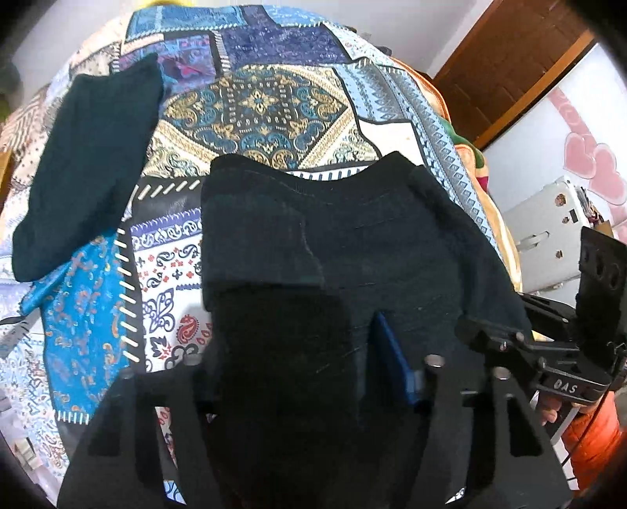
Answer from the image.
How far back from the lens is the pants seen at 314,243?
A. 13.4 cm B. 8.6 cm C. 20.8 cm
A.
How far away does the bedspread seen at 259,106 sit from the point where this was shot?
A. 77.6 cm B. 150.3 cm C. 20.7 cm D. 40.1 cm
C.
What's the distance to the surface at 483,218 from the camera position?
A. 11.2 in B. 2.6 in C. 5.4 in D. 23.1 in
A.
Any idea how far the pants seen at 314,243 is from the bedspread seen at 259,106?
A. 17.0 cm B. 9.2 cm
A.
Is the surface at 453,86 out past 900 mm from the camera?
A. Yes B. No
A.
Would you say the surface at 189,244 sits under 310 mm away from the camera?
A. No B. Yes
B.
